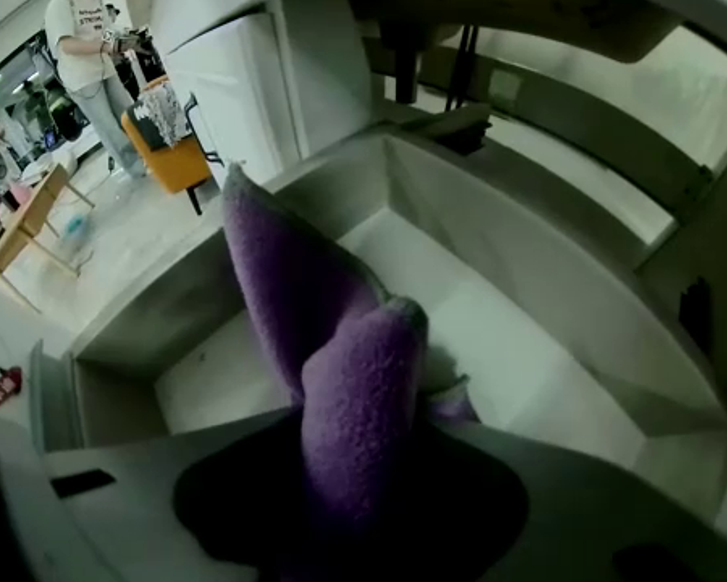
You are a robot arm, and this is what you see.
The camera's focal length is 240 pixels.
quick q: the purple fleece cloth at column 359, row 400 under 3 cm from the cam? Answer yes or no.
No

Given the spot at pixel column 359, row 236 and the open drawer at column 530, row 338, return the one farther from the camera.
The spot at pixel column 359, row 236 is further away.

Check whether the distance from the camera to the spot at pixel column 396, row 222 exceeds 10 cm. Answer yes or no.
Yes

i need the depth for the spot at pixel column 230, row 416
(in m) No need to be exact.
The spot at pixel column 230, row 416 sits about 0.11 m away.

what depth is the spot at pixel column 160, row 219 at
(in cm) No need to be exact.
I'd say 103 cm.

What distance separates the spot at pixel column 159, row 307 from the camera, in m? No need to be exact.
The spot at pixel column 159, row 307 sits about 0.10 m away.

